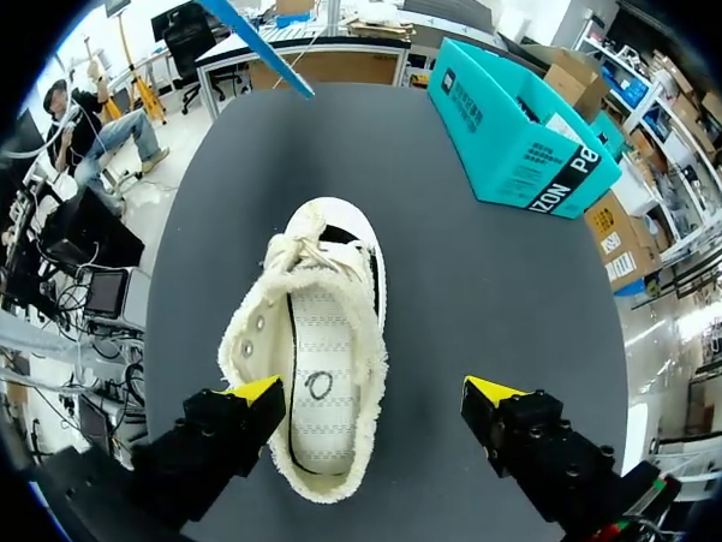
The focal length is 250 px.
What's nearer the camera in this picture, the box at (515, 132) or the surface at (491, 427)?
surface at (491, 427)
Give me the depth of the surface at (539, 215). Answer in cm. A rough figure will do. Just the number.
32
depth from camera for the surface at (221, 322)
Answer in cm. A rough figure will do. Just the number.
22
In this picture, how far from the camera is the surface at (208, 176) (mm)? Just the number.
297
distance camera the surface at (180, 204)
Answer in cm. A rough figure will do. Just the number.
27
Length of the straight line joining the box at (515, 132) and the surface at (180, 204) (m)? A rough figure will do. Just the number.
0.42
